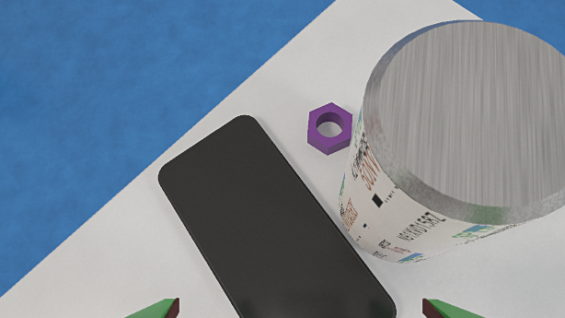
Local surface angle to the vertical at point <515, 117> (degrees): 90 degrees
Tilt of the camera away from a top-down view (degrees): 20 degrees
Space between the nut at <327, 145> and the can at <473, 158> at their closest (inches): 0.4 inches
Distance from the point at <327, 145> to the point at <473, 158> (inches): 4.9 inches
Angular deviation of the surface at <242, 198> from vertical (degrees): 90 degrees
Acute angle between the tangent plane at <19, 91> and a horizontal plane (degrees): 0 degrees
